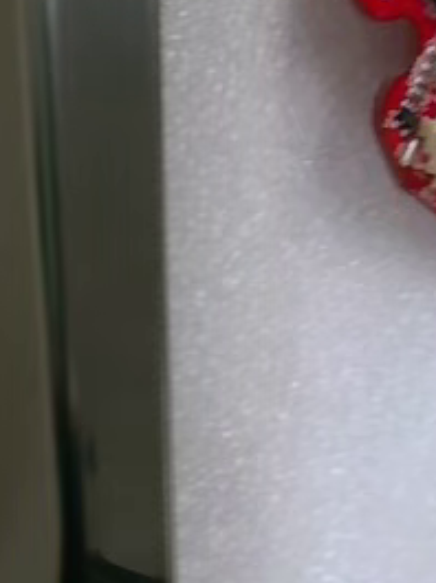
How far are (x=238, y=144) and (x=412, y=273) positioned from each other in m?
0.04

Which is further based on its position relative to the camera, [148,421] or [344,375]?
[344,375]

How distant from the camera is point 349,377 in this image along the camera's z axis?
0.449 feet

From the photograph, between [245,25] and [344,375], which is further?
[344,375]

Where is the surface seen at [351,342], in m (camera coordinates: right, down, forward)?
(0.020, 0.008, 0.135)

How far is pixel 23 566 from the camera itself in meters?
0.12

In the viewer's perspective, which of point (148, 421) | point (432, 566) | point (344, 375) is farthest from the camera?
point (432, 566)

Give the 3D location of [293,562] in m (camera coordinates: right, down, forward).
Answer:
(0.012, 0.043, 0.140)

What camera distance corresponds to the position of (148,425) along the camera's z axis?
0.368 ft

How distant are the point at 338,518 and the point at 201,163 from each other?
0.208 feet

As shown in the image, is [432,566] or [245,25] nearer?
[245,25]

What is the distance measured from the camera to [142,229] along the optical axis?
0.11 meters

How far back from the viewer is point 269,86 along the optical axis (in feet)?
0.39

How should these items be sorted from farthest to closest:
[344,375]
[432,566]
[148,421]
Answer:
[432,566], [344,375], [148,421]

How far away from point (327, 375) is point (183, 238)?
0.03 meters

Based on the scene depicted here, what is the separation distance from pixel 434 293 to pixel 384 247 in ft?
0.04

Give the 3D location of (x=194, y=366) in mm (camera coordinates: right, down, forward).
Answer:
(-3, 10, 122)

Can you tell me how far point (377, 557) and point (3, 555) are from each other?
6.6 centimetres

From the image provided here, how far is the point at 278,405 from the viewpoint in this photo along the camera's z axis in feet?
0.43

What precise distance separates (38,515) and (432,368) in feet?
0.22

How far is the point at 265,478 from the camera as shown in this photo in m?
0.13

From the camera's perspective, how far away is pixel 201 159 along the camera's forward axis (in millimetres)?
115

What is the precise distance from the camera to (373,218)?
13.2 centimetres
